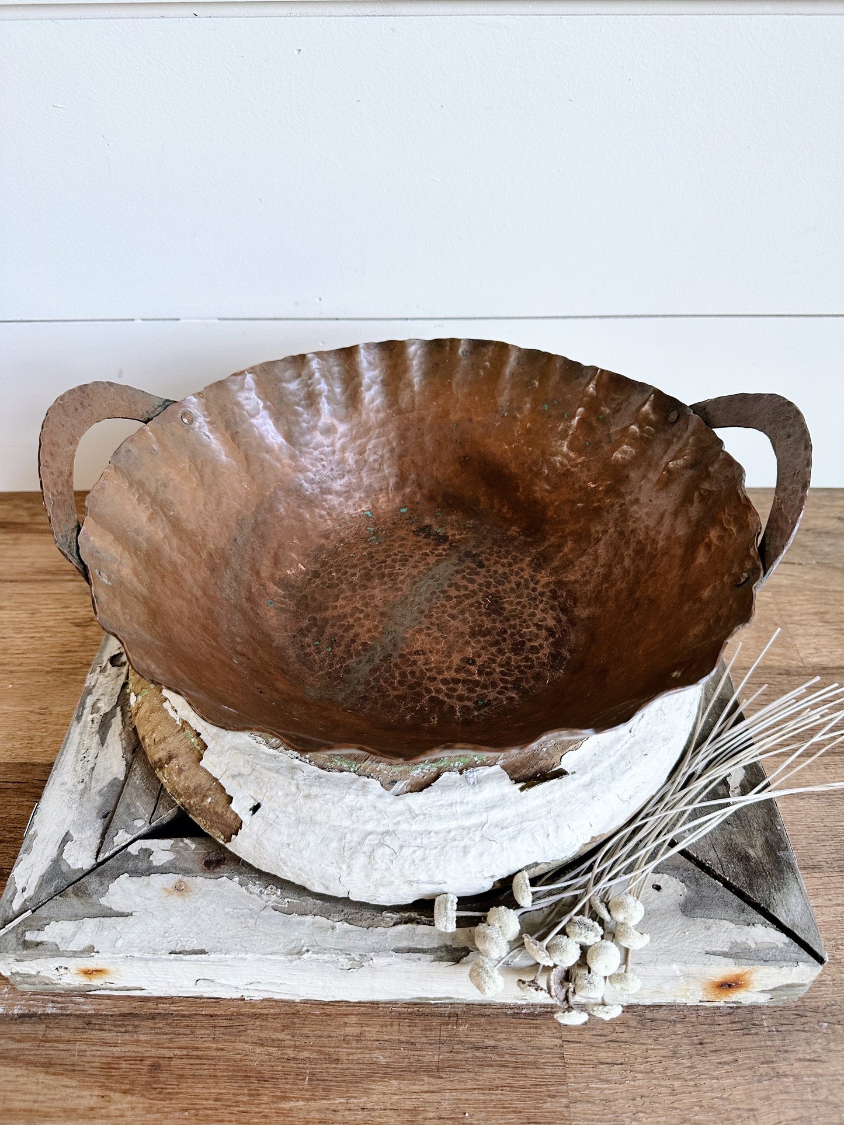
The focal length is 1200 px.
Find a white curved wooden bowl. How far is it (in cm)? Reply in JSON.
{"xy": [439, 815], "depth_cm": 48.3}
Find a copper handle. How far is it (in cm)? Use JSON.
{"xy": [68, 441], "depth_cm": 52.2}
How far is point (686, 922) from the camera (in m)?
0.488
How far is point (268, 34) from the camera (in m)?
0.584
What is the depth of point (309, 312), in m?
0.682
